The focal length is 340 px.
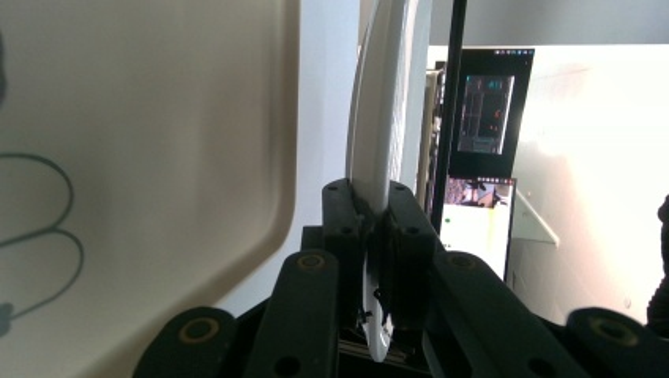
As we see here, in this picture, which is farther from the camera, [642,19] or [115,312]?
[642,19]

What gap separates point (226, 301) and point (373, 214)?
14.8 centimetres

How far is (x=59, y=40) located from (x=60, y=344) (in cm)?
10.0

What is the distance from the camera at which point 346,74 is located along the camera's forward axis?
14.14 inches

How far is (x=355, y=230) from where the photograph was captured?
0.081m

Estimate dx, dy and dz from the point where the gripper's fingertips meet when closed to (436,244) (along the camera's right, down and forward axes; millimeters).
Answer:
(14, 6, -34)

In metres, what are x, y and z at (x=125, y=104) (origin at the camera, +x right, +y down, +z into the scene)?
(-0.079, -0.032, 0.128)

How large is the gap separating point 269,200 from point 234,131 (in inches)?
2.48

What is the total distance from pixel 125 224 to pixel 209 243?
5.4 centimetres

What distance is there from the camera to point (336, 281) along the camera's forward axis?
6.5cm

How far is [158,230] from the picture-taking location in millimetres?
151

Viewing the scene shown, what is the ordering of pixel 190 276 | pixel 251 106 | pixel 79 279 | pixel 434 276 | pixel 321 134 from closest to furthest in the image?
pixel 434 276
pixel 79 279
pixel 190 276
pixel 251 106
pixel 321 134

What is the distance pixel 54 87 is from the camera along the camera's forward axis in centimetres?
10.5

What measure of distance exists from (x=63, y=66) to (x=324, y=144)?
23.5cm

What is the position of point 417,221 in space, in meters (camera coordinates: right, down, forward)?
(0.020, 0.008, 0.083)

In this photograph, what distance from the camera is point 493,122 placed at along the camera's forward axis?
5.633 feet

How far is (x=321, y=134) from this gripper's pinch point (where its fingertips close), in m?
0.213

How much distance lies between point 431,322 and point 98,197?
0.119m

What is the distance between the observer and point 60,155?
0.109 metres

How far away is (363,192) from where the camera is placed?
9.6 cm

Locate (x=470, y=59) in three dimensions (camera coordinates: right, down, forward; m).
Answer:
(0.651, -0.616, 1.620)

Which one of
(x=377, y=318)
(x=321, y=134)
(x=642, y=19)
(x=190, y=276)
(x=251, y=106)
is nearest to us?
(x=377, y=318)

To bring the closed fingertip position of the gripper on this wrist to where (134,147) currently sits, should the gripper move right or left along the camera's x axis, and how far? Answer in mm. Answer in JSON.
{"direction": "left", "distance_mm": 87}

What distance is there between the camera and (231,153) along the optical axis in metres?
0.193

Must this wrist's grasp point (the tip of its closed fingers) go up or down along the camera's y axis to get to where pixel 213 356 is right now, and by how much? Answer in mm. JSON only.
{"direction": "down", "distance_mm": 18}

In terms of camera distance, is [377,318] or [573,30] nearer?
[377,318]
